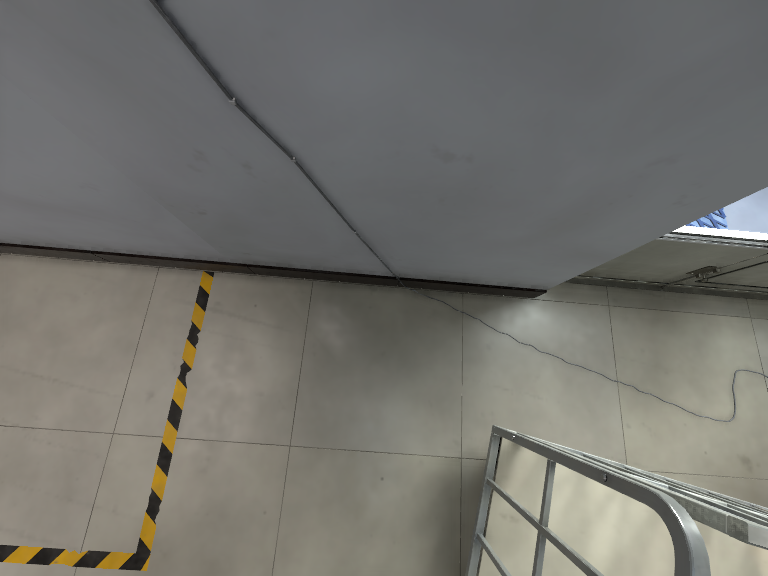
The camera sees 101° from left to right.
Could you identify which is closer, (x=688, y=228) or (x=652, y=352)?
(x=688, y=228)

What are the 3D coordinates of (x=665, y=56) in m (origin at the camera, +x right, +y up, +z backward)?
(0.327, 0.269, -0.370)

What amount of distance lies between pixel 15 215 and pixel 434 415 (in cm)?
151.7

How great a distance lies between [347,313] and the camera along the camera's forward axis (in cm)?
132.5

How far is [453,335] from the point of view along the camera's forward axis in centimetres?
132.4

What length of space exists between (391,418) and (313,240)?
0.738 meters

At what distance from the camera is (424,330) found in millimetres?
1323

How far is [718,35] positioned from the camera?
344 millimetres

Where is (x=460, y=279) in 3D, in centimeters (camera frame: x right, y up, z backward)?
(29.8, 3.3, -124.1)

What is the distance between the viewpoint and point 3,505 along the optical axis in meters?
1.093

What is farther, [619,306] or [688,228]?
[619,306]

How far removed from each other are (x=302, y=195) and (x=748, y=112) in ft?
2.437

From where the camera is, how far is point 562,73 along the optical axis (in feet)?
1.309

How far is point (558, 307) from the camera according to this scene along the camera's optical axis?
1.378 meters

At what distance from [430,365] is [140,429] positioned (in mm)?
1112

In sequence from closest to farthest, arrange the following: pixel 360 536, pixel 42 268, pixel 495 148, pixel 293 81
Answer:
1. pixel 293 81
2. pixel 495 148
3. pixel 360 536
4. pixel 42 268

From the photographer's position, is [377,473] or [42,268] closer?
[377,473]

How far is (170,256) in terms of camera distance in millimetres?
1234

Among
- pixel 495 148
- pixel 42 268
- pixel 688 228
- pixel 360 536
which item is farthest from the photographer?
pixel 42 268

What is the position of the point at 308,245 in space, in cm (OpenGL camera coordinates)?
(-24.1, 13.6, -101.8)

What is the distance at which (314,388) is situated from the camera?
124.2 centimetres

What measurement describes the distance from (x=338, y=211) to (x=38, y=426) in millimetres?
1395

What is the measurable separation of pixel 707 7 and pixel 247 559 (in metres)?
1.638
